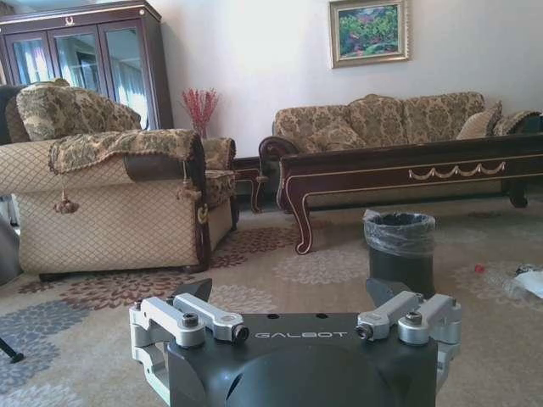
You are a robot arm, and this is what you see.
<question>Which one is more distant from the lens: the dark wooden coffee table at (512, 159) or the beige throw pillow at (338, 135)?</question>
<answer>The beige throw pillow</answer>
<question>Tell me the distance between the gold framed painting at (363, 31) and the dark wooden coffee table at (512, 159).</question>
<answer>Approximately 244.7 centimeters</answer>
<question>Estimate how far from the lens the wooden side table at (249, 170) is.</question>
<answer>Approximately 291.5 centimeters</answer>
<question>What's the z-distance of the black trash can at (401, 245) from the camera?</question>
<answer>Approximately 107.6 centimeters</answer>
